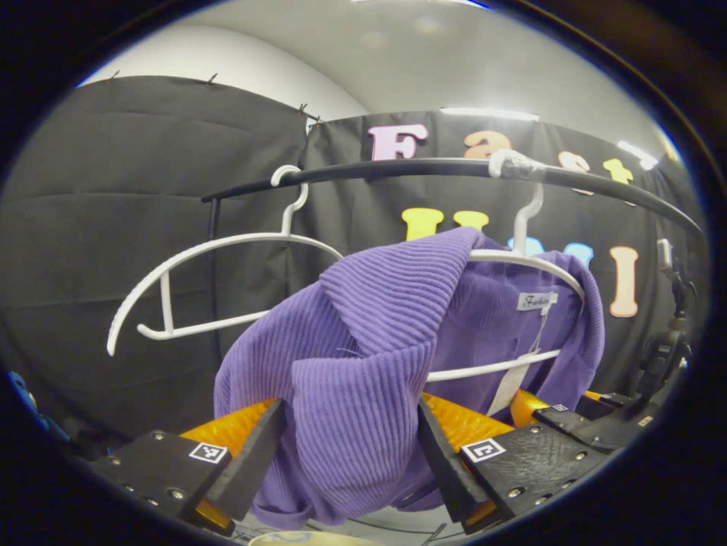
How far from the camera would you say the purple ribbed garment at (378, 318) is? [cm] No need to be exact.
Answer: 10 centimeters
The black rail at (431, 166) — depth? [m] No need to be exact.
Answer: 0.19 meters
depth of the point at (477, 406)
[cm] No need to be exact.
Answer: 18 centimeters
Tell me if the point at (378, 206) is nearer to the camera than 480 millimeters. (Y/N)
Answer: N
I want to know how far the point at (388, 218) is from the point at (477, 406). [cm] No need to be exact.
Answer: 97 centimeters
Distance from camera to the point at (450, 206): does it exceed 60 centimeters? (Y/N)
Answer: Y
